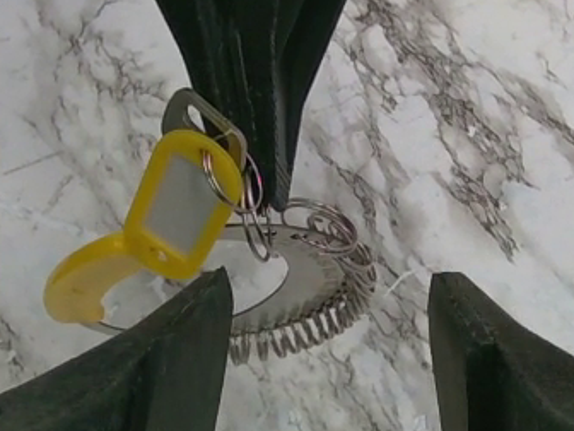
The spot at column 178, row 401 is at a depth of 10.5 centimetres.
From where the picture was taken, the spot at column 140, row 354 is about 9.7 centimetres away.
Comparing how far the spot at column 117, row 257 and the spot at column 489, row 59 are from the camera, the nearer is the spot at column 117, row 257.
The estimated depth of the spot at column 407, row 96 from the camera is 43.9 centimetres.
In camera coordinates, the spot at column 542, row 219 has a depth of 41.9 centimetres.
